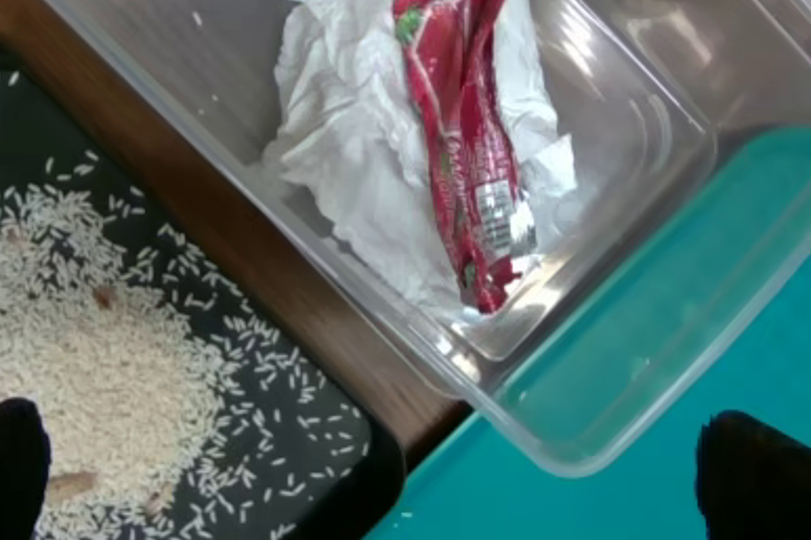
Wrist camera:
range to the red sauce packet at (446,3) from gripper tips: 21 cm.
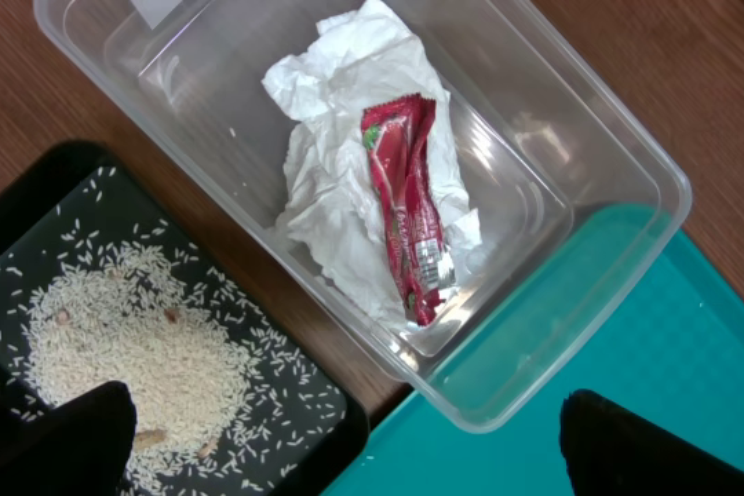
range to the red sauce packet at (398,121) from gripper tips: 21 cm.
